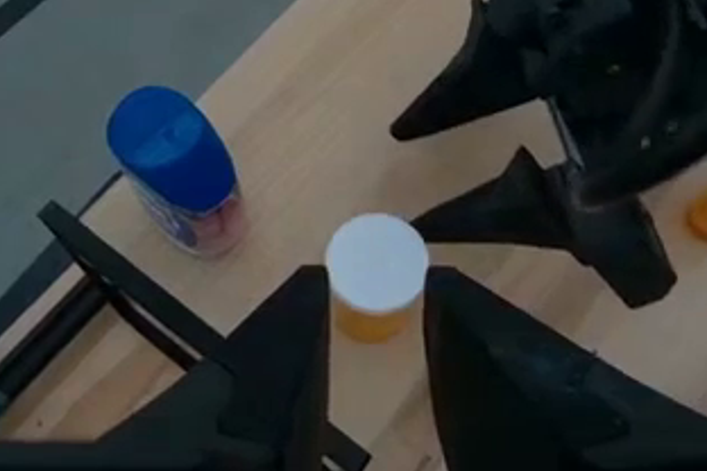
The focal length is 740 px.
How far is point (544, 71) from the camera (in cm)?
28.5
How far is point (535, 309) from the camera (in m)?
0.527
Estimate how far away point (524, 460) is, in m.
0.069
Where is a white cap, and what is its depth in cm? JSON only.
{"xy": [377, 259], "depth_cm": 31.8}
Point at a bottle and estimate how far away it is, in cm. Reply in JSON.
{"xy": [166, 146], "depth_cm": 31.7}
